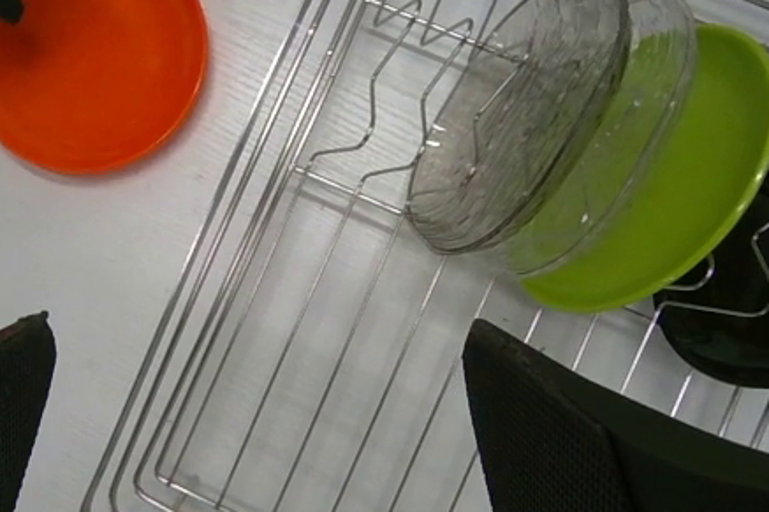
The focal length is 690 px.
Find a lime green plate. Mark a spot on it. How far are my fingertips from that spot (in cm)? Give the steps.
Where the fingertips would meet: pixel (256, 335), depth ≈ 14.9 cm
Lime green plate: pixel (704, 176), depth ≈ 28.6 cm
Ahead = object depth − fingertip depth = 28.6 − 14.9 = 13.7 cm
Right of the fingertips ≈ 18.2 cm
Down from the fingertips ≈ -5.1 cm
Distance = √(ahead² + right² + down²) = √(13.7² + 18.2² + (-5.1)²) = 23.3 cm
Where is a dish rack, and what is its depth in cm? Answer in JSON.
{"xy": [287, 486], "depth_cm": 40.8}
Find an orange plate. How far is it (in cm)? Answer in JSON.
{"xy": [83, 88], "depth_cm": 42.4}
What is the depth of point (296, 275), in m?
0.415
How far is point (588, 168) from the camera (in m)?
0.280
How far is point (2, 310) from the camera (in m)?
0.425
